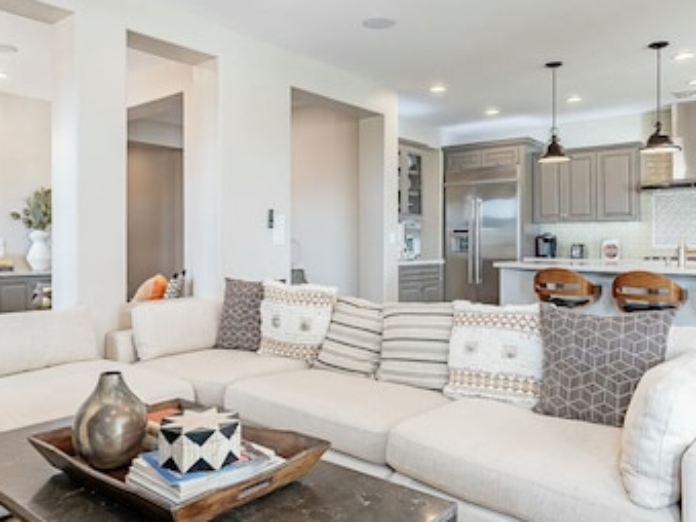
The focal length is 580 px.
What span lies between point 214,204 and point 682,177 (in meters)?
5.26

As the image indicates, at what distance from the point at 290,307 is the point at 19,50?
3.35m

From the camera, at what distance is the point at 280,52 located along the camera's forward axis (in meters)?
4.73

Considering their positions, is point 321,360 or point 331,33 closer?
point 321,360

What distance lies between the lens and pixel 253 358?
11.1 ft

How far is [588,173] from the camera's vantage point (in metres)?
7.23

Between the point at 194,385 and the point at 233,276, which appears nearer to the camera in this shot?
the point at 194,385

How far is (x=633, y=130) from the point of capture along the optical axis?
709 centimetres

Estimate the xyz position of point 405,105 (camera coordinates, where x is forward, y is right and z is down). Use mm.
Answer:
(6796, 679, -1840)

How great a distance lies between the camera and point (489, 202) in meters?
7.40

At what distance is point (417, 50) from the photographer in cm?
474

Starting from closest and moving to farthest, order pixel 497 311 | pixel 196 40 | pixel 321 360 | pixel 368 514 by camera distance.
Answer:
pixel 368 514 < pixel 497 311 < pixel 321 360 < pixel 196 40

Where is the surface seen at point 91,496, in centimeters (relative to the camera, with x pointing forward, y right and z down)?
(156, -68, 62)

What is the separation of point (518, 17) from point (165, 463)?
12.4 ft

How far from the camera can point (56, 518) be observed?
1440 mm

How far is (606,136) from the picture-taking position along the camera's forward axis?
23.9ft

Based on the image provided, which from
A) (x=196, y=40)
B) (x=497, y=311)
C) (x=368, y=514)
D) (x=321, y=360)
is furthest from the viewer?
(x=196, y=40)

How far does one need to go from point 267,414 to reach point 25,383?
1.16 metres

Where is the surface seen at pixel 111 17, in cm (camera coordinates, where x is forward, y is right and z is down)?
(359, -148, -153)

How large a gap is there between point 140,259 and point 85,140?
4776 millimetres

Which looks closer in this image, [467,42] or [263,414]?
[263,414]

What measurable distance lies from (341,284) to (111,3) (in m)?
3.86

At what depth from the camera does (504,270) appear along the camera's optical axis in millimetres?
5369
